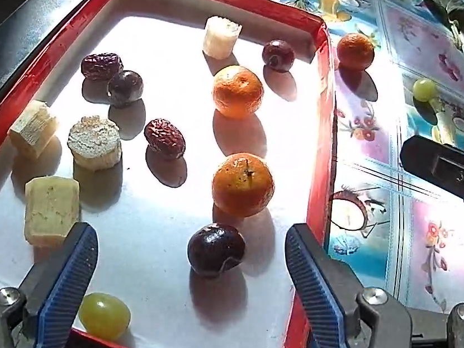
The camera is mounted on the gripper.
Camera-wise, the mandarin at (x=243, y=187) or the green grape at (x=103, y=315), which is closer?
The green grape is nearer the lens.
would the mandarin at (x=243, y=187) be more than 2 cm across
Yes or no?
yes
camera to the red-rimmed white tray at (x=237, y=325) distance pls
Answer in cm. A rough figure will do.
About 17 cm from the camera.
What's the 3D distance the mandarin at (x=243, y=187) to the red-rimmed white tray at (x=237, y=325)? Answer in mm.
Best guess: 77 mm.
